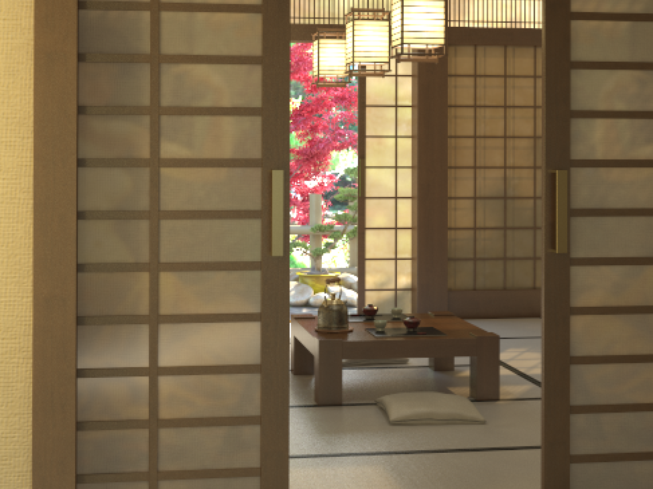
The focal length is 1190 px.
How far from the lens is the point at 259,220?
417 centimetres

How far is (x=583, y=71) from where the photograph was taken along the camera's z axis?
434 centimetres

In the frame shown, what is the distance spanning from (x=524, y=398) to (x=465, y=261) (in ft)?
10.6

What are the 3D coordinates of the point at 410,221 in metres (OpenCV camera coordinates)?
(0.69, -0.19, 9.77)

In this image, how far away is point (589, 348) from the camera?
14.5 feet

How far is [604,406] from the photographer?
4.45 meters

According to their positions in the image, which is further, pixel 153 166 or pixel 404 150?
pixel 404 150

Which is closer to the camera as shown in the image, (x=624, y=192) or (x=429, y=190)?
(x=624, y=192)

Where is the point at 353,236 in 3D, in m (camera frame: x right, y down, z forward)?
(0.26, -0.08, 11.62)

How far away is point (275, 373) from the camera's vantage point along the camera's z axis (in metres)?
4.21

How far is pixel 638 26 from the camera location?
4.37m

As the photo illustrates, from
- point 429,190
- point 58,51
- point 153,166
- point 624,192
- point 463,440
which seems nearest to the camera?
point 58,51

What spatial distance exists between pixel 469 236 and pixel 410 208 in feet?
1.74

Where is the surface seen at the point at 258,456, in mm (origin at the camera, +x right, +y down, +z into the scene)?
(-241, 738, 4239)

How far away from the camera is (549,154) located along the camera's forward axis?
4.33 metres

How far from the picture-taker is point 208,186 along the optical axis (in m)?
4.13

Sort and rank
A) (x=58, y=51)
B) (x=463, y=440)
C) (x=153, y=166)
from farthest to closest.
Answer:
1. (x=463, y=440)
2. (x=153, y=166)
3. (x=58, y=51)

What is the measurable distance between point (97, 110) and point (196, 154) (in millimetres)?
372

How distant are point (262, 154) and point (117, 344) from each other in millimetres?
823

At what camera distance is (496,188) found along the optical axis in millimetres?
9765

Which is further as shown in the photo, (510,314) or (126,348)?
(510,314)

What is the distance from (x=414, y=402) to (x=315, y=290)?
5.47 m

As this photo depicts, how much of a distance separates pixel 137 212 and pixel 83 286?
1.02ft
